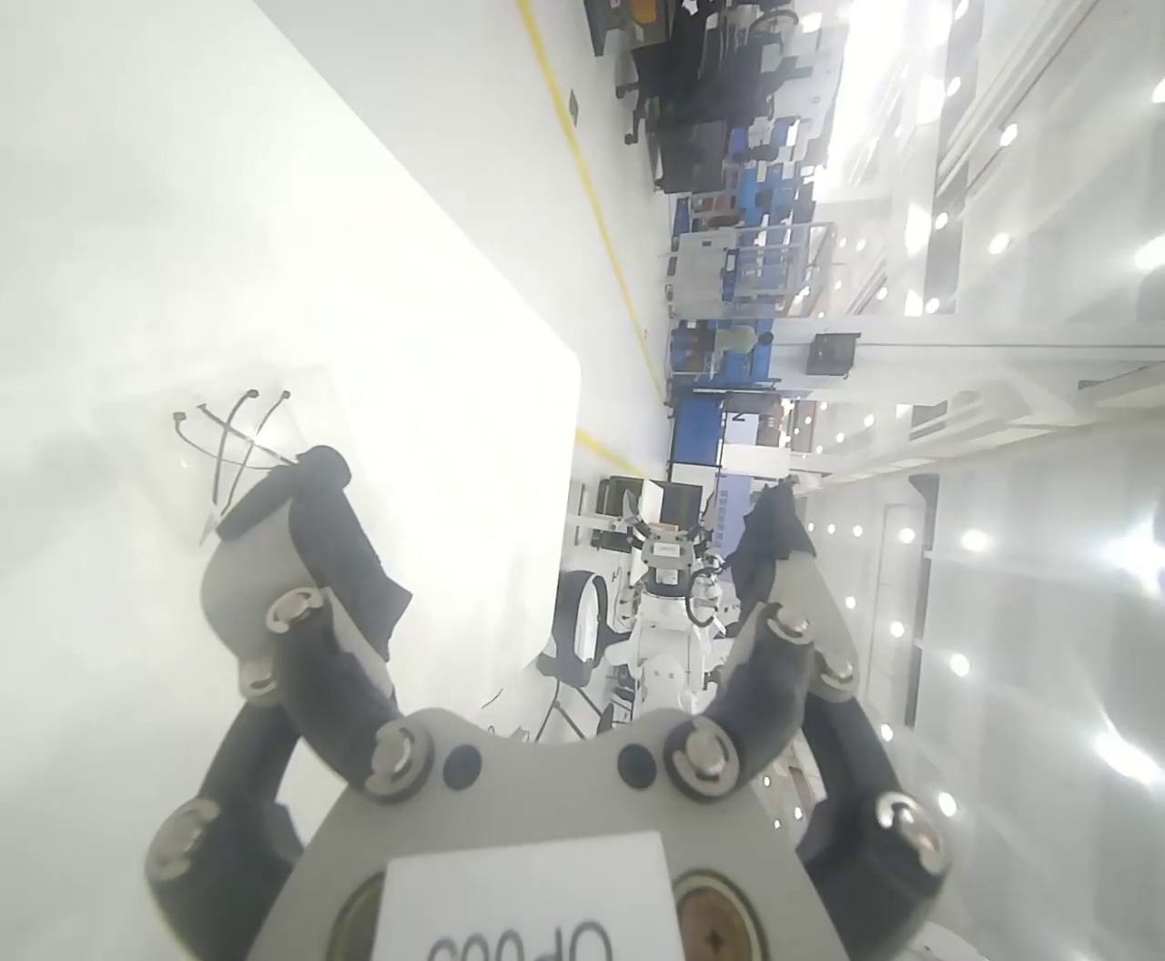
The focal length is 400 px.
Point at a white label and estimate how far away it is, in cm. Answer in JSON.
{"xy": [538, 896], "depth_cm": 4.7}
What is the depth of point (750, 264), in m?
4.675
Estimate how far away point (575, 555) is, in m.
3.035
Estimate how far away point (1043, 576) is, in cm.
381.5
